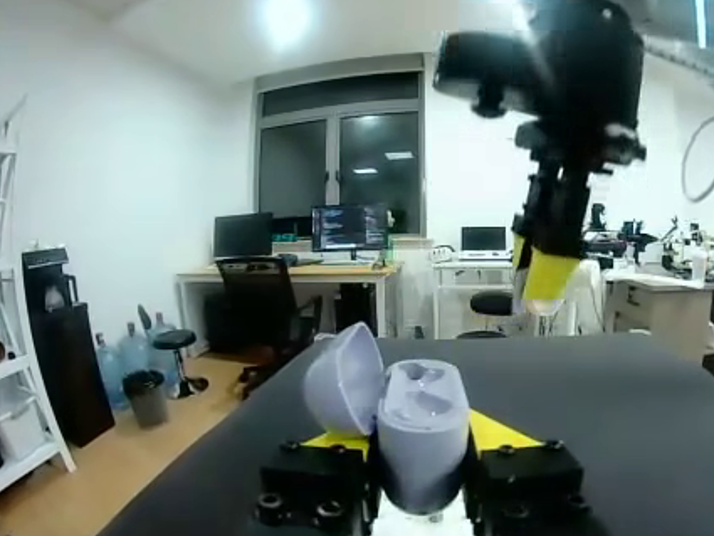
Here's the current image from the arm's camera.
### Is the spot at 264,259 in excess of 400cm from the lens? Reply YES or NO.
NO

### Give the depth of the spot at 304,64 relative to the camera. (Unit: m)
2.813m

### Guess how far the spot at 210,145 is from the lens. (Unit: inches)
113.9in

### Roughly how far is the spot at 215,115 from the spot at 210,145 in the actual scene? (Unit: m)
0.304m

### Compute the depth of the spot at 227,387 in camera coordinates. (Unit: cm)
221.0cm

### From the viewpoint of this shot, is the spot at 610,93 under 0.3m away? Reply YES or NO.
YES

